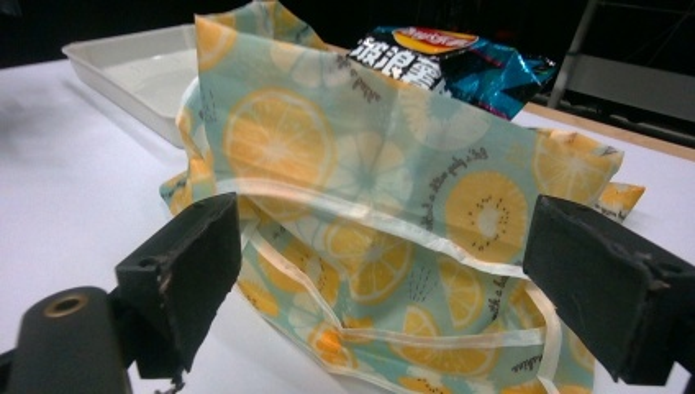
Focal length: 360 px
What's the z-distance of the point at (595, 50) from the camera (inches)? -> 56.5
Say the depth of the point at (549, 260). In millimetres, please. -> 84
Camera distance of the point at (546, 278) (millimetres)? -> 85
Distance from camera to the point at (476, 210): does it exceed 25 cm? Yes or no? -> No.
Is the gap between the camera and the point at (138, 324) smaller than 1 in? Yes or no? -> No.
